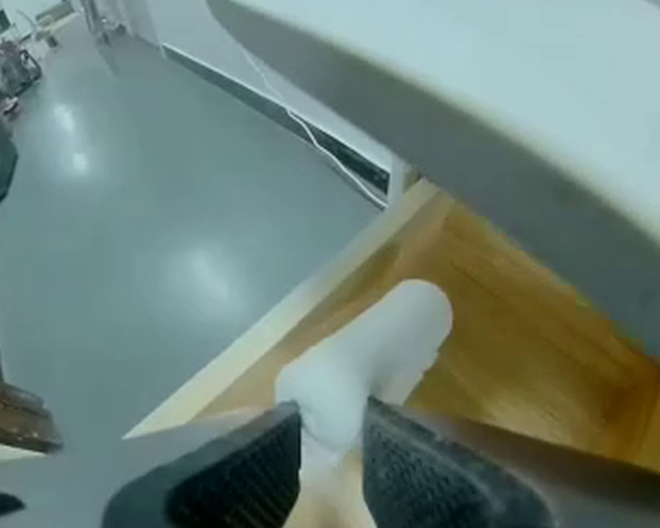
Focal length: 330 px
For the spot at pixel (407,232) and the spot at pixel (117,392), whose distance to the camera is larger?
the spot at pixel (117,392)
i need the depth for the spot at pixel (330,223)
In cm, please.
about 103 cm
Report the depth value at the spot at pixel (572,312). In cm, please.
about 19 cm
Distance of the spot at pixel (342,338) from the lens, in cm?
about 12 cm
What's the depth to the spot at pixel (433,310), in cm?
about 13 cm
